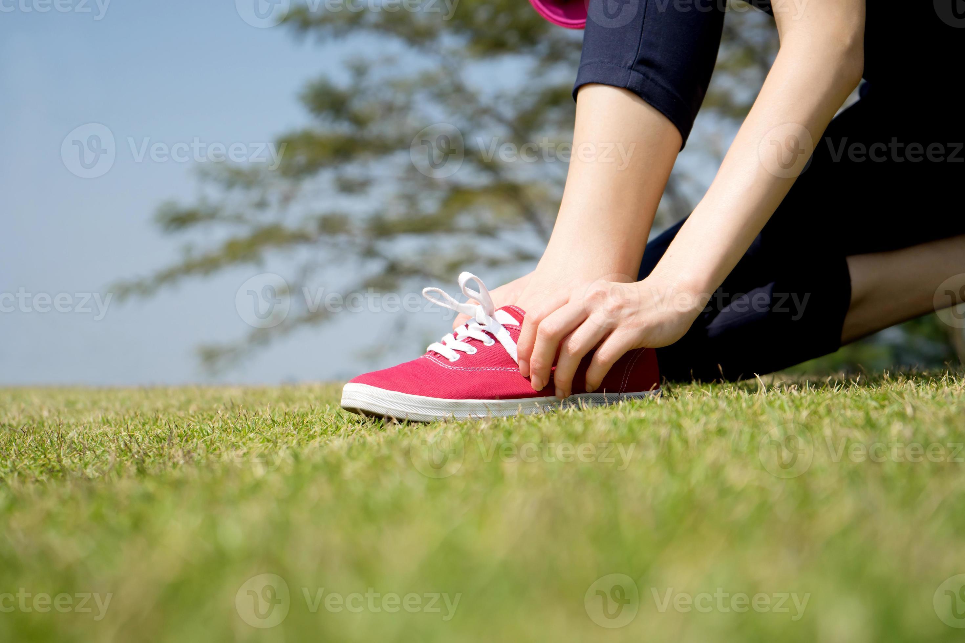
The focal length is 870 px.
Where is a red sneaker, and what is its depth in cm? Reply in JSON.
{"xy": [483, 371], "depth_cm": 69.3}
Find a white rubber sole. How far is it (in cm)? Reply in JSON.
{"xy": [463, 407], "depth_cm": 68.4}
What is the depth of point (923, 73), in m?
0.858
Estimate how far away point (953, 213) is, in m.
0.872
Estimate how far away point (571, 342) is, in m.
0.658
